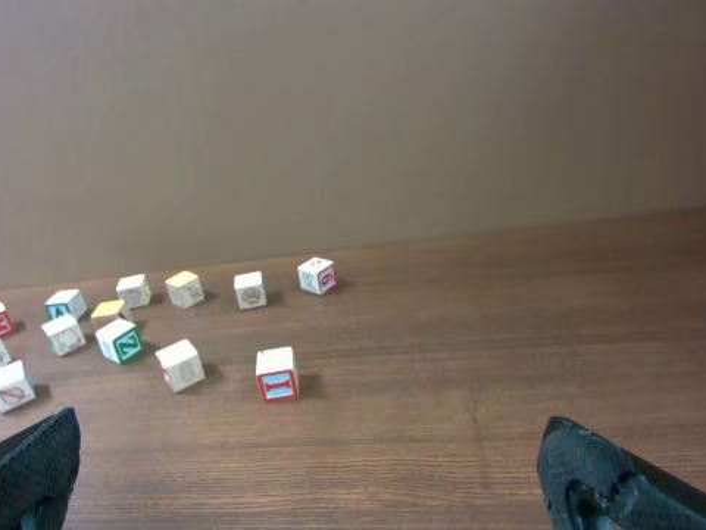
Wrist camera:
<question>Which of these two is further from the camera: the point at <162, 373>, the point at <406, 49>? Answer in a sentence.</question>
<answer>Of the point at <162, 373> and the point at <406, 49>, the one farther from the camera is the point at <406, 49>.</answer>
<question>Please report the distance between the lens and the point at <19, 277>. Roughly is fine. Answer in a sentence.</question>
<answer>Looking through the camera, the point at <19, 277> is about 649 mm away.</answer>
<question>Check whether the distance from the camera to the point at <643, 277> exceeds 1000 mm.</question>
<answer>no</answer>
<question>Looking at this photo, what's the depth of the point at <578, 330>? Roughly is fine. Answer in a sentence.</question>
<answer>The estimated depth of the point at <578, 330> from the camera is 423 mm.</answer>
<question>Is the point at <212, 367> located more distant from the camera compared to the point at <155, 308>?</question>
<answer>no</answer>
